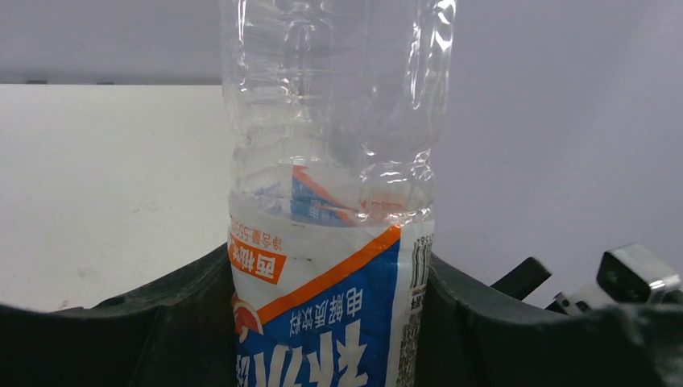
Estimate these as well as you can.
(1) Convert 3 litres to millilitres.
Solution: 3000 millilitres
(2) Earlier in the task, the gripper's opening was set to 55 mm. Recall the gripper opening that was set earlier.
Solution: The gripper opening was set to 55 mm.
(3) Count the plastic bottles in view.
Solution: There is one plastic bottle in view.
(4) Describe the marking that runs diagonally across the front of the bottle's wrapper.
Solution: An orange stripe runs diagonally between a white area and a blue area.
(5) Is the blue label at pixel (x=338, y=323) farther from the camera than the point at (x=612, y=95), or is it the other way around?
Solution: The point at (x=612, y=95)
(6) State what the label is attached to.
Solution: The label is wrapped around a clear plastic bottle.
